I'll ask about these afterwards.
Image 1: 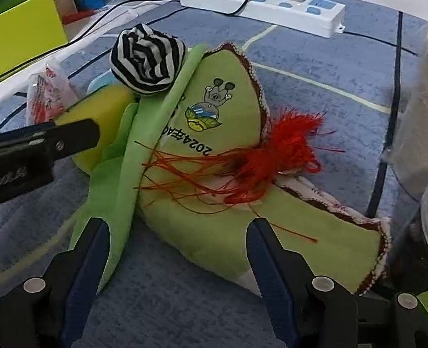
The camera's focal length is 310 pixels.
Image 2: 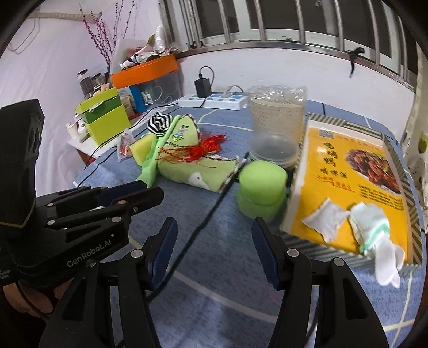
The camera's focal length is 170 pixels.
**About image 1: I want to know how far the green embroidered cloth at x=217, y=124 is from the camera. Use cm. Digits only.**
18.2

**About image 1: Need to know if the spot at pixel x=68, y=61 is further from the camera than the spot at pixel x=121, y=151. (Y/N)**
Y.

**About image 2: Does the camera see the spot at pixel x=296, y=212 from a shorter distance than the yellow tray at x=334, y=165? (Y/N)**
Y.

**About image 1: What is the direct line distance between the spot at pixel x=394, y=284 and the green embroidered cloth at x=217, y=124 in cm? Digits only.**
14.4

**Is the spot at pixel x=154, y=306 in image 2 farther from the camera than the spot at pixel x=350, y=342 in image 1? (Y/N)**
Y.

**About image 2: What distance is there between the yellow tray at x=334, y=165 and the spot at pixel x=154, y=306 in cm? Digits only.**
33.0

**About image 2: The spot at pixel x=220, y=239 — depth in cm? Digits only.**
18.3

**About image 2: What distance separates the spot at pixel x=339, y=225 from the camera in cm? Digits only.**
14.9

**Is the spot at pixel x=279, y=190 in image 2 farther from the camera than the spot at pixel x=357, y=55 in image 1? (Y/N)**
N.

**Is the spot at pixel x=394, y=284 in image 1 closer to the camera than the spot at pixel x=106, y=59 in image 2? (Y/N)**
Y.

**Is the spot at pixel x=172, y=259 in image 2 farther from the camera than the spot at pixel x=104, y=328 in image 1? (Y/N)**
Y.

